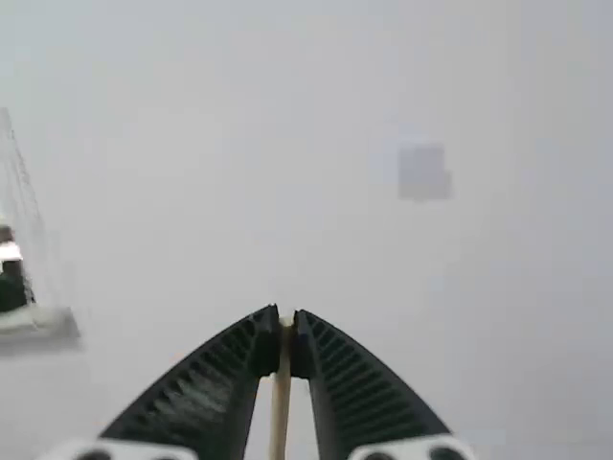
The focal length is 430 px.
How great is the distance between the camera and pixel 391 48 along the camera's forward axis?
1.412 feet

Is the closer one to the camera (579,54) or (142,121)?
(579,54)

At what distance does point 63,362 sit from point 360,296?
0.467 meters

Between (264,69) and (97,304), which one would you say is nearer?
(264,69)

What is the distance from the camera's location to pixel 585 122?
40.3 cm

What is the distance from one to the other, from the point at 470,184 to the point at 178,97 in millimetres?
339

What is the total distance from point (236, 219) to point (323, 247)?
0.112 meters

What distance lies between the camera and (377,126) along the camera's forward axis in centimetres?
45.4

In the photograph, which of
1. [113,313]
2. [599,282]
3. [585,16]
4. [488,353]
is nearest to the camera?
[585,16]

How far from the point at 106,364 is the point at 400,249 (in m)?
0.461

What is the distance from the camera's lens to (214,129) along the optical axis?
49.8 centimetres

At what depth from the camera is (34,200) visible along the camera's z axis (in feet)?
1.893

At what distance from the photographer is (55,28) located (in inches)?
19.88

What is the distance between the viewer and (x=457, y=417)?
0.533 meters

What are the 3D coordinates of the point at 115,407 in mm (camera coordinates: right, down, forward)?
(-302, 267, 653)

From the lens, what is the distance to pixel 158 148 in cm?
52.0

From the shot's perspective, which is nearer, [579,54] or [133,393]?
[579,54]

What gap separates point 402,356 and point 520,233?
0.199 metres

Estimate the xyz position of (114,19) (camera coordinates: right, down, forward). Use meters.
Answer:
(-0.228, -0.238, 0.489)

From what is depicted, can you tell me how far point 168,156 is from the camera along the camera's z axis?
0.520m

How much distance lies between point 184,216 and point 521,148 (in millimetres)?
387

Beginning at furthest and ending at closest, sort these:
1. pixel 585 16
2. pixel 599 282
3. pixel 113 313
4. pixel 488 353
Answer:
pixel 113 313, pixel 488 353, pixel 599 282, pixel 585 16

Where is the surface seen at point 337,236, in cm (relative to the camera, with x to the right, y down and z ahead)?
(2.5, 0.7, 50.0)
